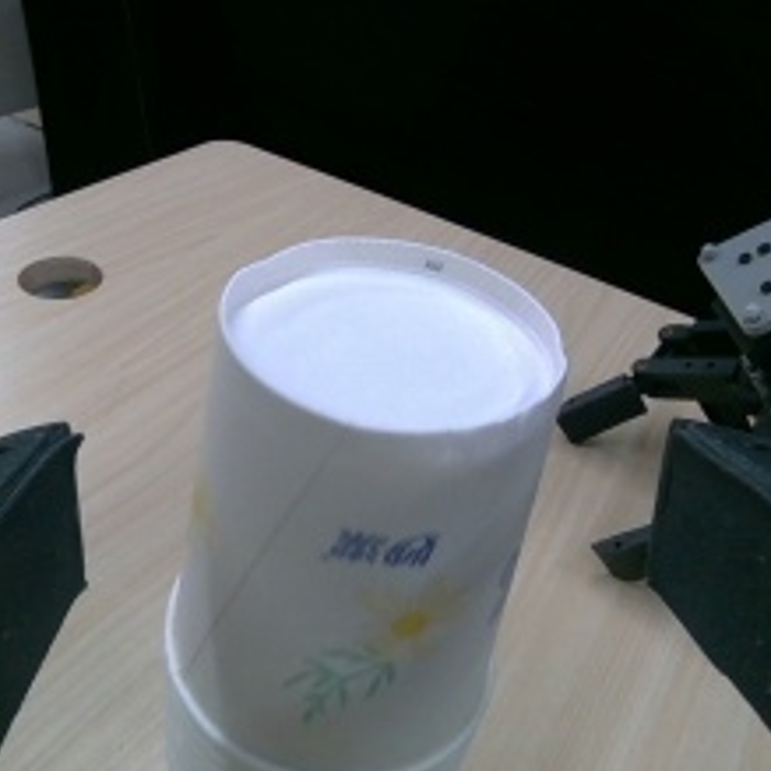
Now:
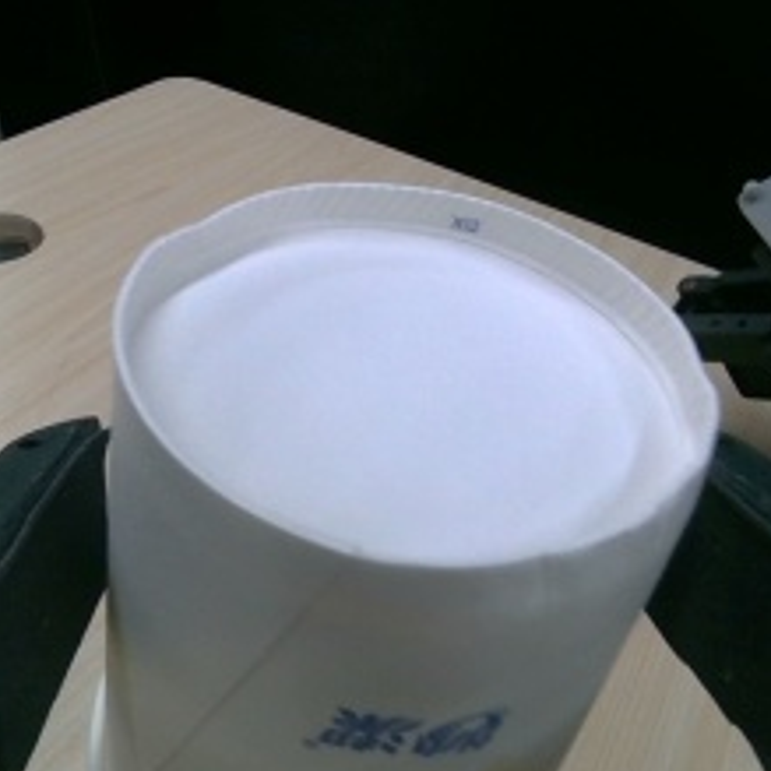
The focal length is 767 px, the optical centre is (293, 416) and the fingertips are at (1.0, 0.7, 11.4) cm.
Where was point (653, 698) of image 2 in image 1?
[622, 683]
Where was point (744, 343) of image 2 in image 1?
[713, 382]
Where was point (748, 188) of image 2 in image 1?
[705, 250]
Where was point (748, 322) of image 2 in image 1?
[715, 364]
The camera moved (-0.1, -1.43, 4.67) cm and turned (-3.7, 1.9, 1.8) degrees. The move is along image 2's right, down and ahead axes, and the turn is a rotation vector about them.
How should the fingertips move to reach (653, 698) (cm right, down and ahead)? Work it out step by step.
Match in image 1: (622, 683)
Lens distortion: small
Corrected for the turn = (622, 683) rotated by (3.7, -1.9, -1.8) degrees = (593, 616)
Disparity in y = 616 − 698 = -82 px
Pixels from centre = 616 − 416 = 200 px
Depth = (focal length × move down − pixels from centre × move ahead) ÷ disparity = (767 × (-1.43) − 200 × 4.67) ÷ (-82) = (-1096.81 − 934) ÷ (-82) = -2030.81 ÷ (-82) = 24.8 cm
Right of the camera = (x − centre x) × depth ÷ focal length = (653 − 293) × 24.8 ÷ 767 = 11.6 cm
Down from the camera = (y − centre y) × depth ÷ focal length = (698 − 416) × 24.8 ÷ 767 = 9.1 cm
Offset = (right, down, depth) − fingertips = (11.6, 9.1, 24.8) − (1.0, 0.7, 11.4) = (10.6, 8.4, 13.4) cm
If I closed now, would that point be between the fingertips? no
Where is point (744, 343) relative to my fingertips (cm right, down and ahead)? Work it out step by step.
Match in image 1: (713, 382)
Lens distortion: small
Corrected for the turn = (713, 382) rotated by (3.7, -1.9, -1.8) degrees = (681, 321)
Disparity in x = 681 − 744 = -63 px
Pixels from centre = 681 − 293 = 388 px
Depth = (focal length × move right − pixels from centre × move ahead) ÷ disparity = (767 × (-0.1) − 388 × 4.67) ÷ (-63) = (-76.7 − 1811.96) ÷ (-63) = -1888.66 ÷ (-63) = 30.0 cm
Right of the camera ≈ 17.8 cm
Down from the camera ≈ -2.9 cm
Offset = (right, down, depth) − fingertips = (17.8, -2.9, 30.0) − (1.0, 0.7, 11.4) = (16.8, -3.6, 18.6) cm
If I closed now, would that point be between the fingertips? no
